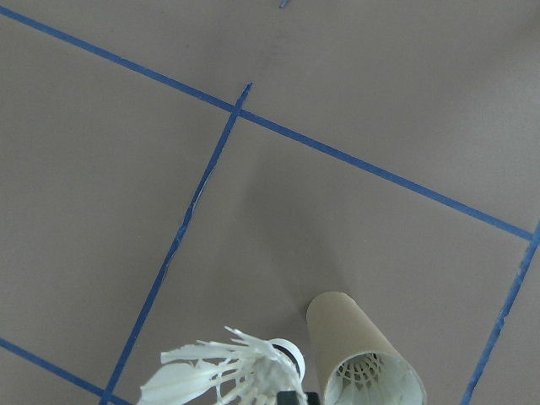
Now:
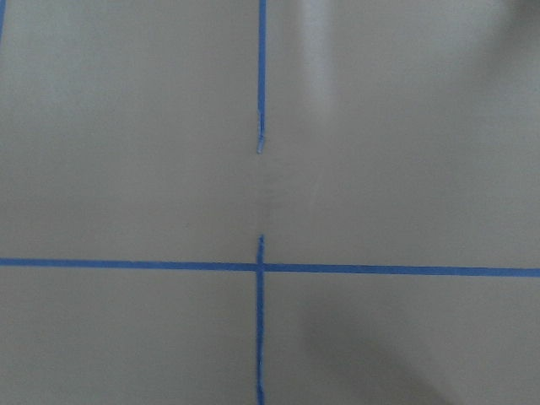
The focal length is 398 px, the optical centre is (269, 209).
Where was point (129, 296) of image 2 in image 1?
[107, 88]
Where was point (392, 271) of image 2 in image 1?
[352, 161]
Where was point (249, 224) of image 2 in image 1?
[243, 67]
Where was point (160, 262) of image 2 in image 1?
[147, 69]
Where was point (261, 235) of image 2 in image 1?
[250, 83]
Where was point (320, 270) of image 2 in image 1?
[288, 135]
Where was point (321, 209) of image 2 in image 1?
[313, 81]
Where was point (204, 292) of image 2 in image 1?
[177, 112]
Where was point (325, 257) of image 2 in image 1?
[298, 125]
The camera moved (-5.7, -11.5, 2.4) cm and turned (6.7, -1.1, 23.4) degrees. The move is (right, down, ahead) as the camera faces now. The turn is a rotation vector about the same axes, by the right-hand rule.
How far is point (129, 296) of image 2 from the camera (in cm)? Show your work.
Same point in image 1: (107, 88)
Lens distortion: small
Corrected for the turn = (107, 88) rotated by (-6.7, 1.1, -23.4) degrees = (94, 207)
Parallax in y = 207 − 296 = -89 px
Pixels from centre = 207 − 209 = -2 px
Depth = (focal length × move down − pixels from centre × move ahead) ÷ parallax = (398 × (-11.5) − (-2) × 2.4) ÷ (-89) = (-4577 − (-4.8)) ÷ (-89) = -4572.2 ÷ (-89) = 51.4 cm
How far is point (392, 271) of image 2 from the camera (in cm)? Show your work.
Same point in image 1: (352, 161)
Lens distortion: small
Corrected for the turn = (352, 161) rotated by (-6.7, 1.1, -23.4) degrees = (342, 176)
Parallax in y = 176 − 271 = -95 px
Pixels from centre = 176 − 209 = -33 px
Depth = (focal length × move down − pixels from centre × move ahead) ÷ parallax = (398 × (-11.5) − (-33) × 2.4) ÷ (-95) = (-4577 − (-79.2)) ÷ (-95) = -4497.8 ÷ (-95) = 47.3 cm
